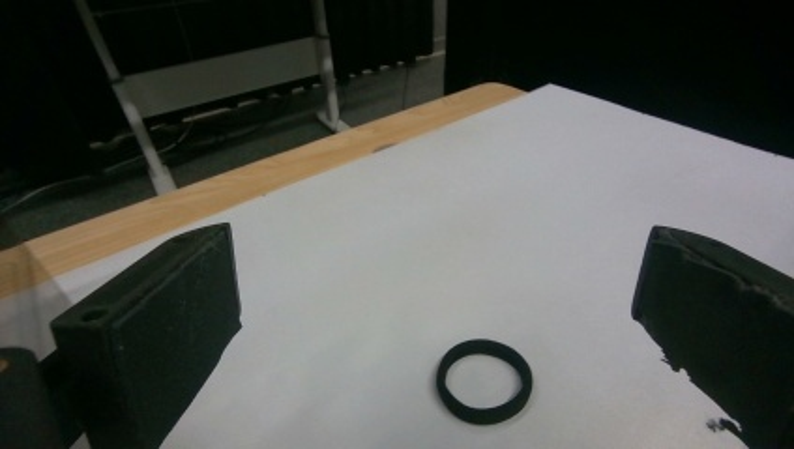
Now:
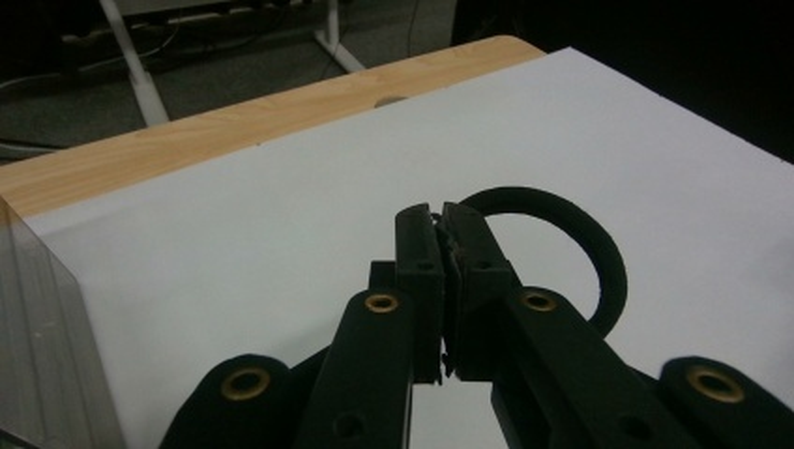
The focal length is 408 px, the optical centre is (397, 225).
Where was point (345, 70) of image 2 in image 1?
hidden
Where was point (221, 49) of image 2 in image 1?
[232, 138]
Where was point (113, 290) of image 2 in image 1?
hidden
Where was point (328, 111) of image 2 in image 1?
[329, 162]
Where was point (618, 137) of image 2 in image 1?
[608, 152]
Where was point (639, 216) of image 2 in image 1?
[640, 217]
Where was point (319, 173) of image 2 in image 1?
[322, 212]
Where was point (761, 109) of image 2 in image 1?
[750, 122]
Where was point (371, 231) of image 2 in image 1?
[376, 257]
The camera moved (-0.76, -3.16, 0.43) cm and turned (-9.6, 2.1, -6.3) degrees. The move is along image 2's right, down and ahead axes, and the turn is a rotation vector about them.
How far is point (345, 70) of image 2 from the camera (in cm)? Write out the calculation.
Match in image 1: hidden, so can't triangulate
Depth ≈ 166.1 cm
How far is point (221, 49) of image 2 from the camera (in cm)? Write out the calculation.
Match in image 1: (232, 138)
Lens distortion: small
Without the rotation = (232, 138) rotated by (9.6, -2.1, 6.3) degrees = (220, 41)
Disparity in y = 41 - 49 = -8 px, too small to triangulate
Depth ≈ 171.9 cm
